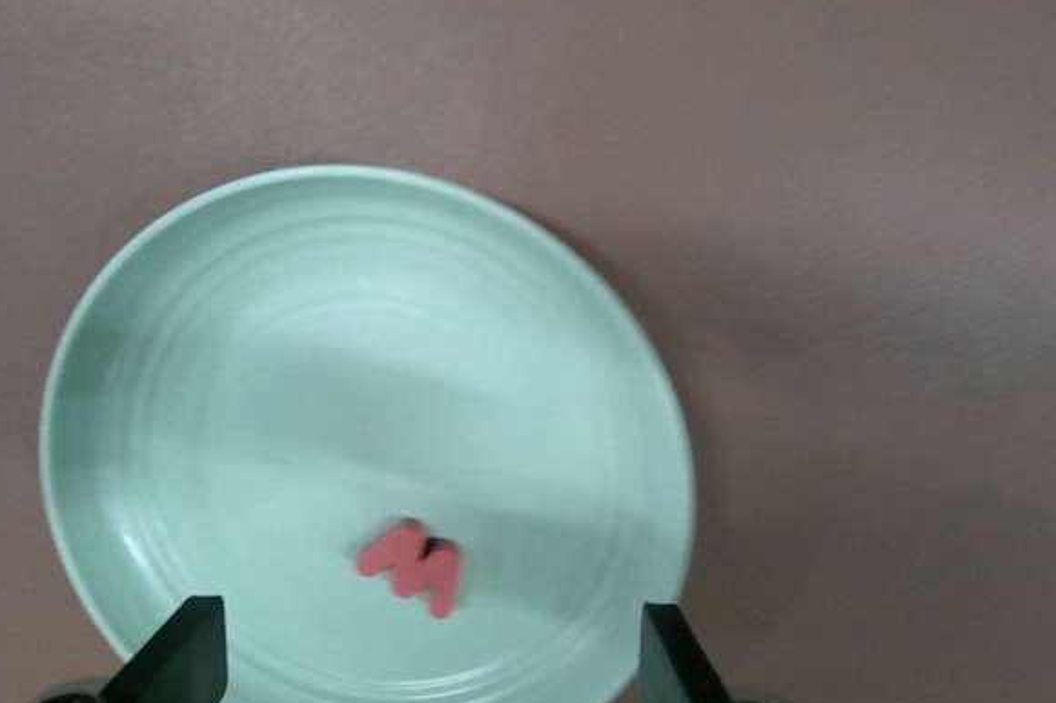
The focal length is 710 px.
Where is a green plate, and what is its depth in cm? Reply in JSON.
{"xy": [334, 352], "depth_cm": 22.6}
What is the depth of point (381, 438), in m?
0.231
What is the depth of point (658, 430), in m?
0.202
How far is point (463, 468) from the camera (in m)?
0.230
